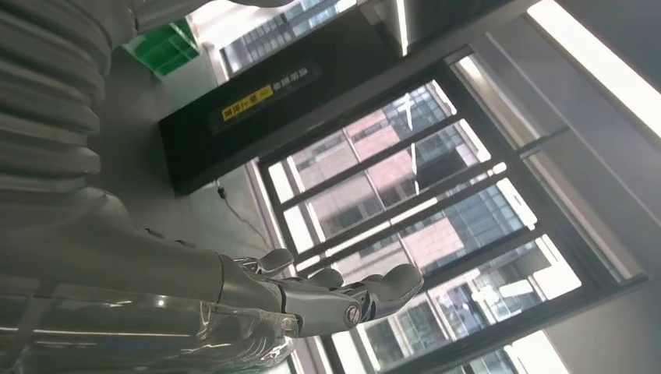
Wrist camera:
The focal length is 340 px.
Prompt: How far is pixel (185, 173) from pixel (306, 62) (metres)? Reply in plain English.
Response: 0.226m or so.

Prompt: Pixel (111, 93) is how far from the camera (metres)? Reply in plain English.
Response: It's 0.426m away.

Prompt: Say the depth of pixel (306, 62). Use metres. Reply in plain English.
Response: 0.465m, roughly.

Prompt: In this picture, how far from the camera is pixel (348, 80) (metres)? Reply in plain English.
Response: Maybe 0.448m.

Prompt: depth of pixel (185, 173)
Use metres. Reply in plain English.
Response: The depth is 0.459m.

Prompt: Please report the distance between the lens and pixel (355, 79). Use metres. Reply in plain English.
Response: It's about 0.446m away.

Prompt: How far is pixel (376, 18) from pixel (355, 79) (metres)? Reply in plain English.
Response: That's roughly 0.091m.

